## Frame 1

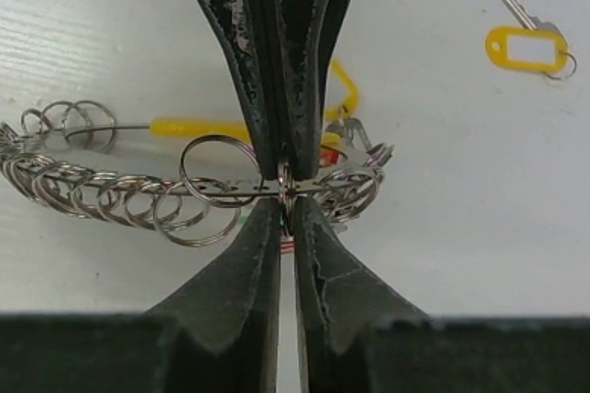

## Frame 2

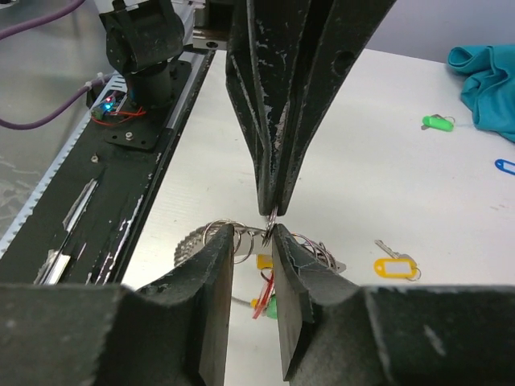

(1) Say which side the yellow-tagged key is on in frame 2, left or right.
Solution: right
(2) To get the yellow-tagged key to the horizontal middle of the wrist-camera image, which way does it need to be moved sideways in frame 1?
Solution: left
